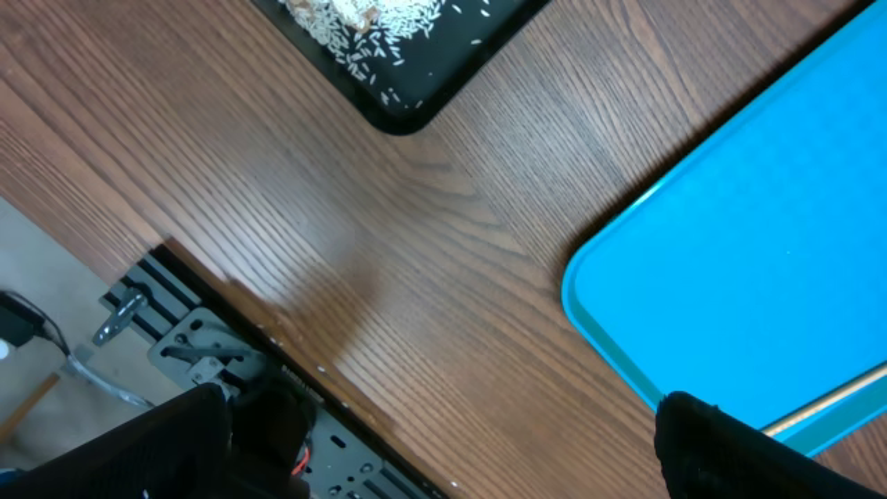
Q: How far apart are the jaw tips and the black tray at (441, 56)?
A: 26.3 cm
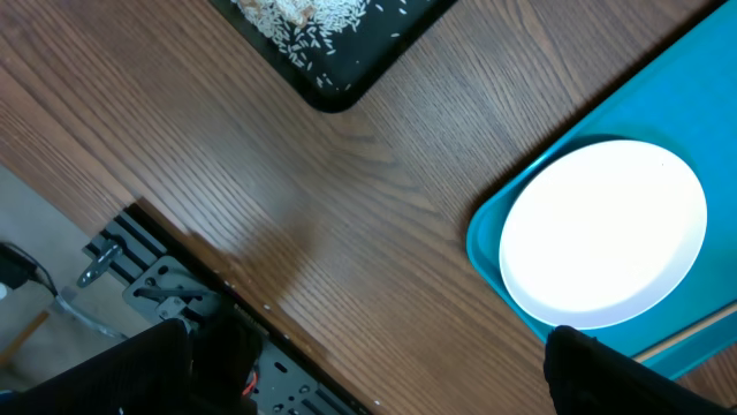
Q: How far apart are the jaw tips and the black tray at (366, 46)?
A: 25.9 cm
